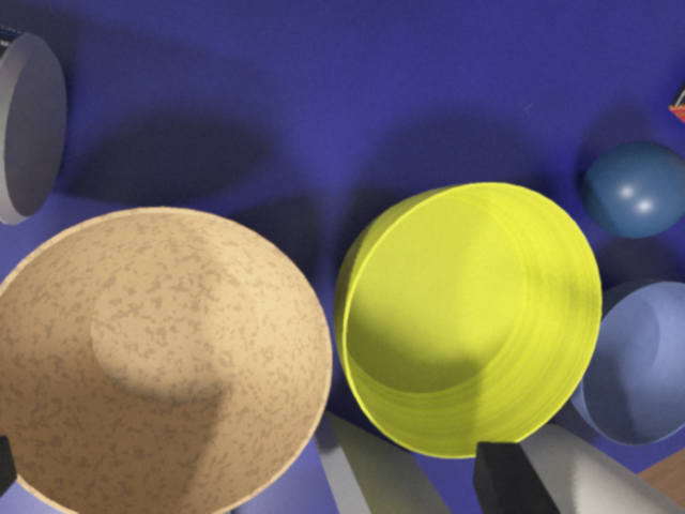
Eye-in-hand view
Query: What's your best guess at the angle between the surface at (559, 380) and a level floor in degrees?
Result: 86 deg
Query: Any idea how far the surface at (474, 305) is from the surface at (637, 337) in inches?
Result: 5 inches
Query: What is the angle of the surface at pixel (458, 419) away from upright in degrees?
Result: 10 deg
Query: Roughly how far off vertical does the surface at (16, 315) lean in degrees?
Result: 17 deg
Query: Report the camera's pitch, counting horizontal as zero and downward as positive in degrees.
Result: 72 deg
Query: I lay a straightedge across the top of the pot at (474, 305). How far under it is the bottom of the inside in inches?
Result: 2 inches
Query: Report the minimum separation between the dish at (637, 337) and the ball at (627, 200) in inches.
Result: 1 inch
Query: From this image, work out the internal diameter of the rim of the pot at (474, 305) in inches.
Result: 5 inches
